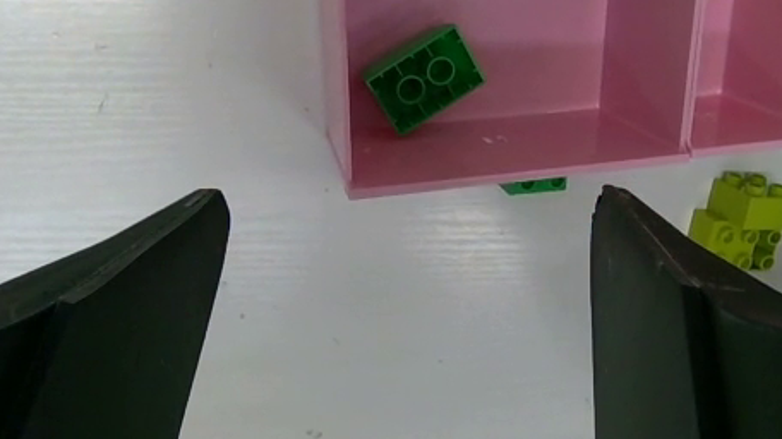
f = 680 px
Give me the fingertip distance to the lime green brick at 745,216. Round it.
29 cm, roughly.

